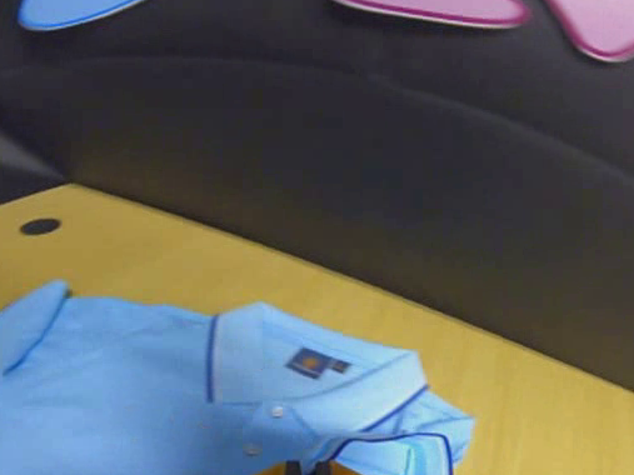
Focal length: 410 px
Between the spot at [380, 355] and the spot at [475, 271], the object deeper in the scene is the spot at [475, 271].
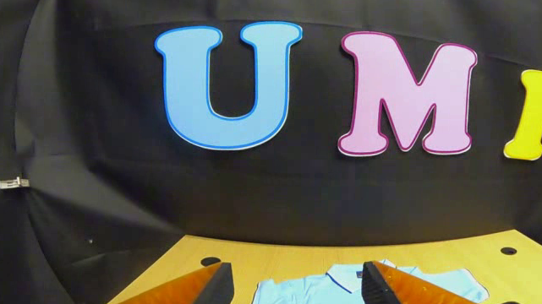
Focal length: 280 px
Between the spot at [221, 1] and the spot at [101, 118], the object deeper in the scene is the spot at [101, 118].
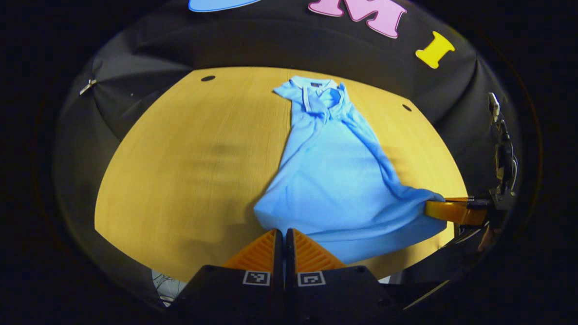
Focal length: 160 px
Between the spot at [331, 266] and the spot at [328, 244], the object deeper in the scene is the spot at [328, 244].
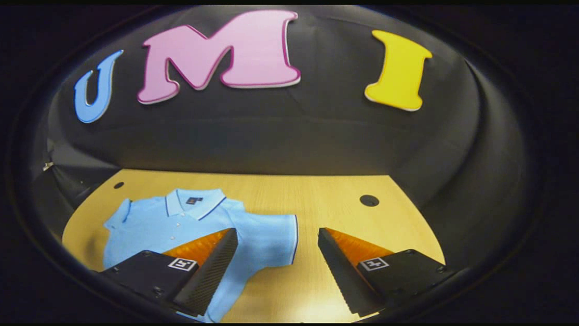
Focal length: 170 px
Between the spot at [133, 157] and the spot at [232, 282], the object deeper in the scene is the spot at [133, 157].
